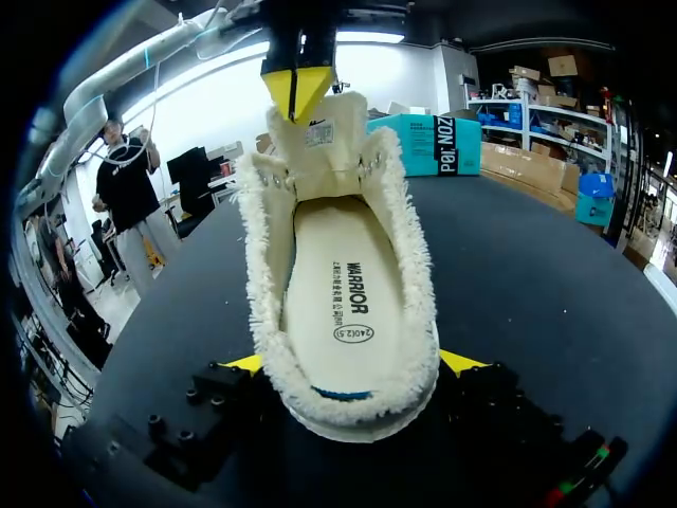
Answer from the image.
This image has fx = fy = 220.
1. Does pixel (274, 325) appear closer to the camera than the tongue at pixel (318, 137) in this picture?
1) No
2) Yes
2
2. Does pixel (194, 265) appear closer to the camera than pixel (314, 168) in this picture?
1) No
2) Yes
1
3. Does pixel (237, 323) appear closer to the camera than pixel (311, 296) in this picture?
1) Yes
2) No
2
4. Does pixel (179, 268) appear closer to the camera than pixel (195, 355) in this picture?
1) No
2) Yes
1
